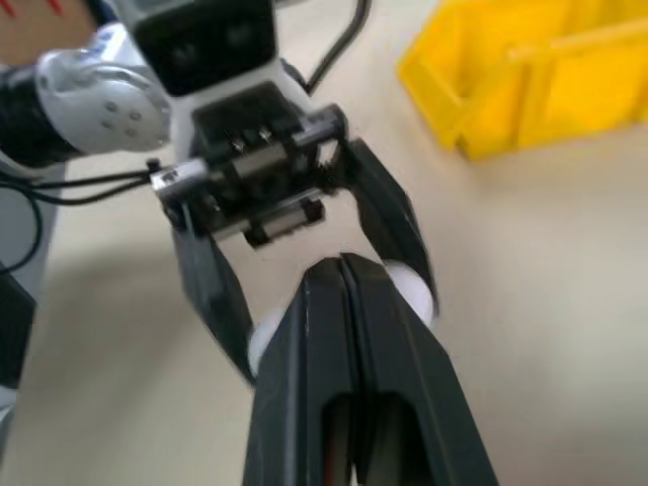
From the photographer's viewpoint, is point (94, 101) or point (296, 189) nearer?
point (296, 189)

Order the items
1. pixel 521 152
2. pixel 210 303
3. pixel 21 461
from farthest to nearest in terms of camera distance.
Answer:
pixel 521 152 → pixel 21 461 → pixel 210 303

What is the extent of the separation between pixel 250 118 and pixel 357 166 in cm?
4.3

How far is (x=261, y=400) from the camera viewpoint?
2.39 inches

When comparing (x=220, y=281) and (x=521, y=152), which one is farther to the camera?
(x=521, y=152)

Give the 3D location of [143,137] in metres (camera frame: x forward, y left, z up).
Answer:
(0.238, 0.105, 0.062)

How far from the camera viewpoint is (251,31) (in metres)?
0.134

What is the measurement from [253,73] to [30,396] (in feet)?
0.742

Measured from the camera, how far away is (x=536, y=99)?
10.69 inches

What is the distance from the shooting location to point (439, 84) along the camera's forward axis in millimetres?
291

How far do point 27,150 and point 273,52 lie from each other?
0.179 metres

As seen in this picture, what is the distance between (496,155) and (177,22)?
0.240m

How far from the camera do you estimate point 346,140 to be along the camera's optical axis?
151mm

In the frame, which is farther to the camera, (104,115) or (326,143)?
(104,115)

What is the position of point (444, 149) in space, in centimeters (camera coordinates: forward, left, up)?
(30.4, -9.7, 7.0)

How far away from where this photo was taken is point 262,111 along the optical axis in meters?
0.147

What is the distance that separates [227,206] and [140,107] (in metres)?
0.112

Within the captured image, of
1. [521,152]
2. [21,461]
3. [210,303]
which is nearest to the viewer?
[210,303]

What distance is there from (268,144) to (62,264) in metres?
0.241

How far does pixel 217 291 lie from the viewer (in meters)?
0.122

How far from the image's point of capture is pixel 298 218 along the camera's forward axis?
0.546 ft

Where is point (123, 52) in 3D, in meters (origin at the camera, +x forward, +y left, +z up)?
(0.214, 0.105, 0.102)

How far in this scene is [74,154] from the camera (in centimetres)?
24.6
